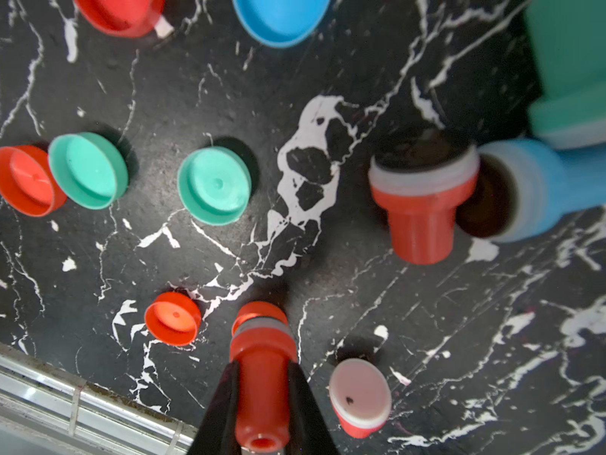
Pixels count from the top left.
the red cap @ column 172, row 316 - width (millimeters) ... 26
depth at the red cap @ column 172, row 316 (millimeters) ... 129
